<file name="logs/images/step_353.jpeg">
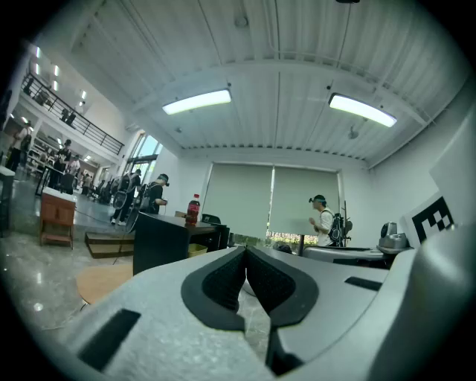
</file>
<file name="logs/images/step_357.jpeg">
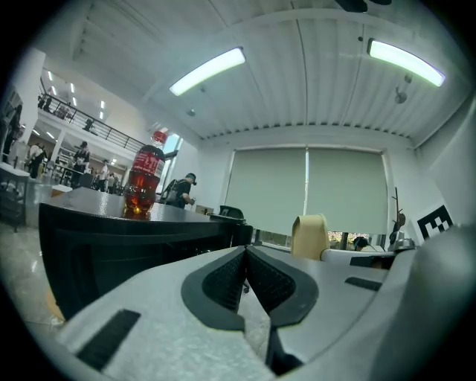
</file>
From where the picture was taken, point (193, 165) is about 3.0 metres away.
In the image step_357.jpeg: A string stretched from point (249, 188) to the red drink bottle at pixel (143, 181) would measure 2.3 metres.
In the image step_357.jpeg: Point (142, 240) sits 0.1 metres from the camera.
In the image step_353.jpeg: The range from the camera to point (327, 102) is 1.2 metres.
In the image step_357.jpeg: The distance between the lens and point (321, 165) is 1.9 metres.
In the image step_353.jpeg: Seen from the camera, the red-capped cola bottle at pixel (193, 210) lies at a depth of 0.5 metres.
